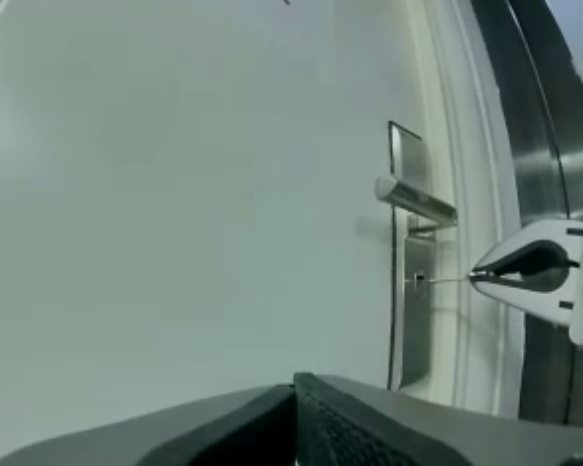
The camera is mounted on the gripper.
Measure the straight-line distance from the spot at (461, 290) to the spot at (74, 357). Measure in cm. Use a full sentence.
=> The direct distance between the spot at (461, 290) and the spot at (74, 357) works out to 40.8 cm.
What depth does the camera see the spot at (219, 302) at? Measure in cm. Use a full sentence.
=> The estimated depth of the spot at (219, 302) from the camera is 21.9 cm.
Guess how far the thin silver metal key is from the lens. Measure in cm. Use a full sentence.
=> The distance between the lens and the thin silver metal key is 35.7 cm.
